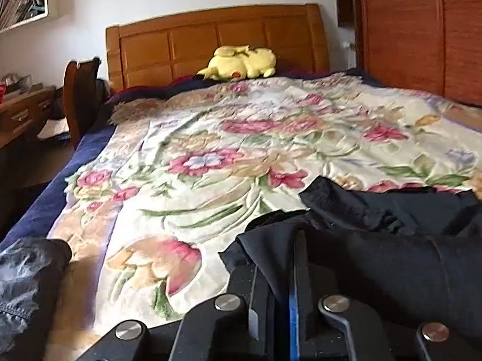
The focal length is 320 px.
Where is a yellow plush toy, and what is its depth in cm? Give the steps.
Pixel: (232, 61)
Opposite edges: (208, 63), (275, 62)
Size in pixels = √((275 - 208)² + (63 - 62)²) = 67 px
Actual size ≈ 38.1 cm
Depth = focal length · actual size / size in pixels = 320 · 38.1 / 67 = 182.0 cm
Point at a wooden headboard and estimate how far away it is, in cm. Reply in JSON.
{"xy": [154, 52], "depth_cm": 175.1}
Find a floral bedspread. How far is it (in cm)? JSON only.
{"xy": [188, 166], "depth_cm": 79.8}
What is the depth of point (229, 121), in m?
1.181
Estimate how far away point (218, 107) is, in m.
1.421
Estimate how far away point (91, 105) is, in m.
1.318
